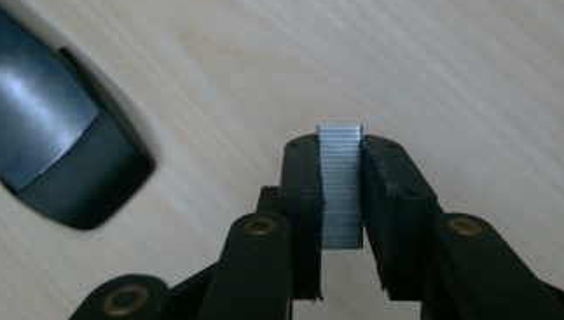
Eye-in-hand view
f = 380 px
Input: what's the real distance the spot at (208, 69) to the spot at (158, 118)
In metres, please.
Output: 0.029 metres.
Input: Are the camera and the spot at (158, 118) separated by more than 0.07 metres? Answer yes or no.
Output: Yes.
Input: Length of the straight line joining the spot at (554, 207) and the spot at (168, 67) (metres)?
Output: 0.167 metres.
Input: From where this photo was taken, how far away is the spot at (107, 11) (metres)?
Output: 0.163 metres.
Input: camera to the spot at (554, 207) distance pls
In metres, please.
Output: 0.145 metres.
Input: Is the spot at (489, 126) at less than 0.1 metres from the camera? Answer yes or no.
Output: No.
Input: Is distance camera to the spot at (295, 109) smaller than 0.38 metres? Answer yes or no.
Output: Yes.
